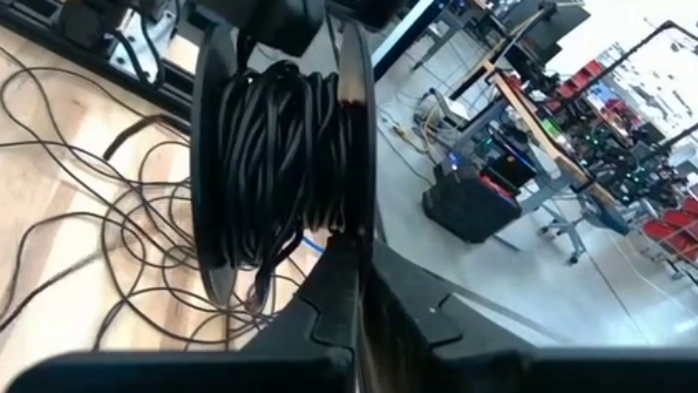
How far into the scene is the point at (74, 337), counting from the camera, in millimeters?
It's 290 millimeters away.
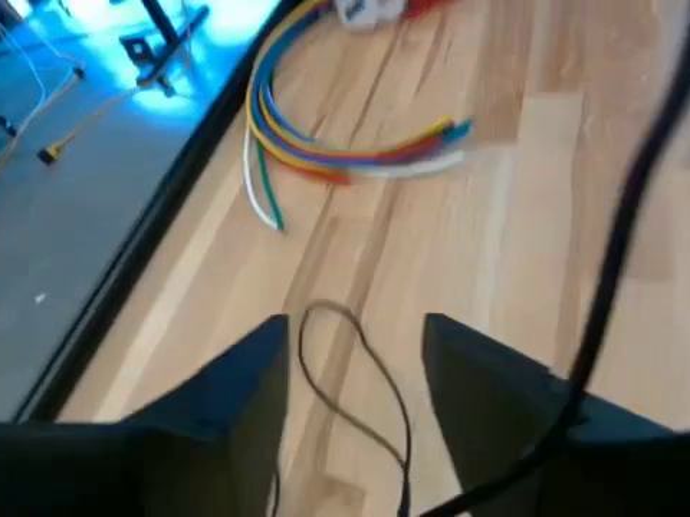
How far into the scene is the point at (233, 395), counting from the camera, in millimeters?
It's 66 millimeters away.
